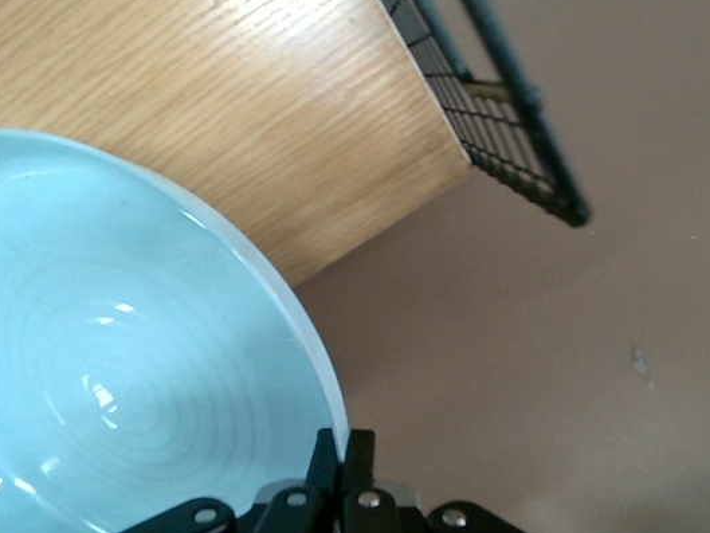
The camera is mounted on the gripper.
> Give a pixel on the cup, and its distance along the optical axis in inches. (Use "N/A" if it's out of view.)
N/A
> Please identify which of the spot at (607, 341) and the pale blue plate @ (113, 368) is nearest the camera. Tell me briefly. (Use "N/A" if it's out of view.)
the pale blue plate @ (113, 368)
